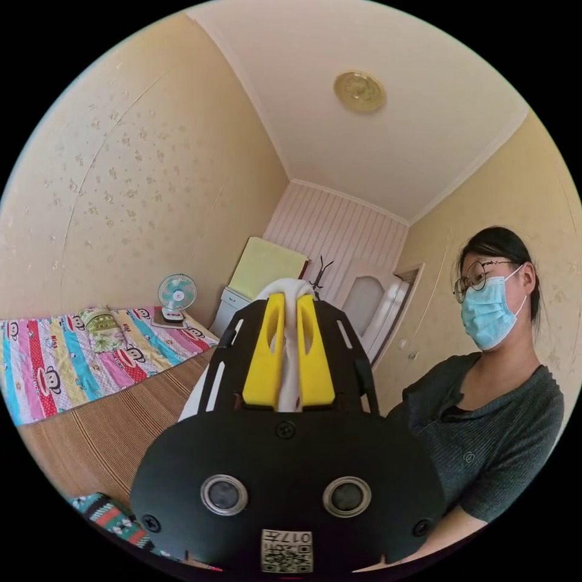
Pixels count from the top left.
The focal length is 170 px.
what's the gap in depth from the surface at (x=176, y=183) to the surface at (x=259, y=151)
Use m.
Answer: That's about 0.70 m.
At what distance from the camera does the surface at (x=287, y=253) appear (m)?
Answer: Roughly 2.71 m.
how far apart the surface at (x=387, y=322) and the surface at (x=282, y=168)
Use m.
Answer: 3.30 m
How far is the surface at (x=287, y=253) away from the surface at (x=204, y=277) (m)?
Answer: About 1.33 m.
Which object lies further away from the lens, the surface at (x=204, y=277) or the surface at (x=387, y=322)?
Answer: I think the surface at (x=387, y=322).
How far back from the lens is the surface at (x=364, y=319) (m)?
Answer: It's 2.86 m away.
